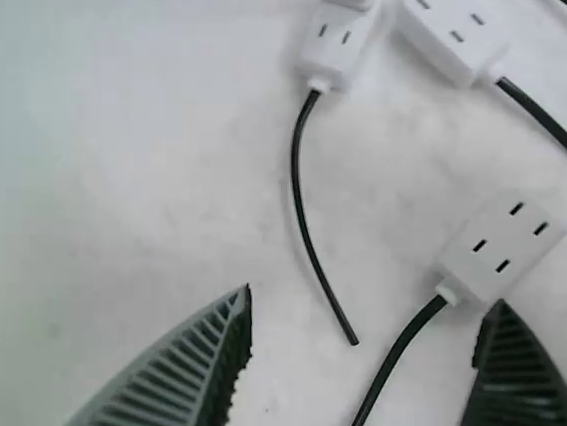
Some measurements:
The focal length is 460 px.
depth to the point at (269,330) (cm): 19.8
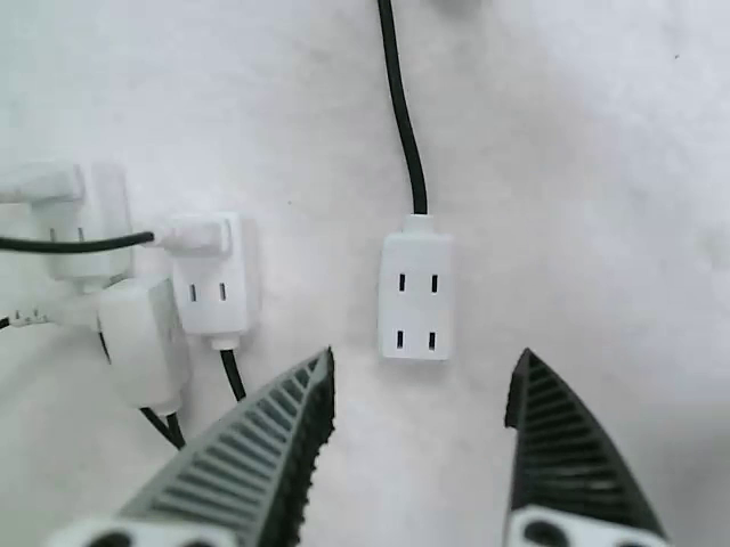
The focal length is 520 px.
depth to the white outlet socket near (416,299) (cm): 19.0
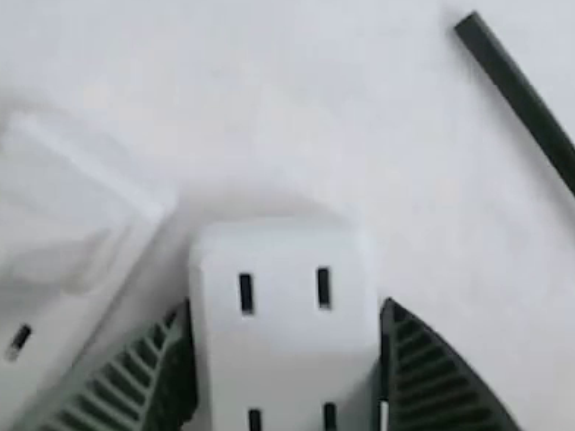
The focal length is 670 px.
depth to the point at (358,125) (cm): 12.2
